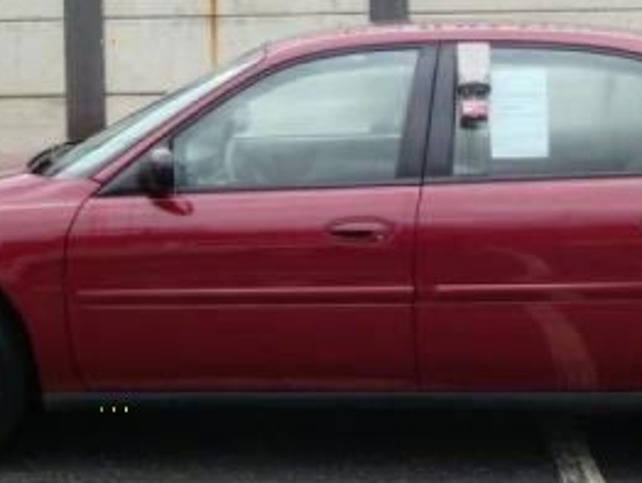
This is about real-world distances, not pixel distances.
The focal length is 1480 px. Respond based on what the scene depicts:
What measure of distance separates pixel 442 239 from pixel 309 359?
0.58m

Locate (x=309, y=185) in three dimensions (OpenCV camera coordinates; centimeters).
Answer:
(-4, -18, 480)

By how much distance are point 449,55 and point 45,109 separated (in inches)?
318

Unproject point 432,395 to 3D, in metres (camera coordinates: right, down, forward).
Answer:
(0.36, 0.50, 4.81)

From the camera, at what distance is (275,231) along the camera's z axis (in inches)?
186

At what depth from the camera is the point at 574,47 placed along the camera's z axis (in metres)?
4.90

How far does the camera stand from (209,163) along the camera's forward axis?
191 inches

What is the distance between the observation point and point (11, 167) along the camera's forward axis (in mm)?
5408

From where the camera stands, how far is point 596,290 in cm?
468

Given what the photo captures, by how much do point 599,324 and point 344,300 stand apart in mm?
814

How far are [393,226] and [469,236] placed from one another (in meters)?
0.24

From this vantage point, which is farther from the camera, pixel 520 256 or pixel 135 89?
pixel 135 89

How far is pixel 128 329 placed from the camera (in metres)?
4.82

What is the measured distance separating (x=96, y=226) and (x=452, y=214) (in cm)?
114

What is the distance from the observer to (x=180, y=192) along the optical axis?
15.8 feet

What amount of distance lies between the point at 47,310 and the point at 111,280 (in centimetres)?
23

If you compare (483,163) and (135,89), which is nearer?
(483,163)

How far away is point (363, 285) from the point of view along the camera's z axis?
4716 mm

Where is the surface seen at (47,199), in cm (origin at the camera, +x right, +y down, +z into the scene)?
(-89, -14, 488)

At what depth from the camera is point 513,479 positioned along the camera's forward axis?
4.94 meters

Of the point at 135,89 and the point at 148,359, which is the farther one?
the point at 135,89
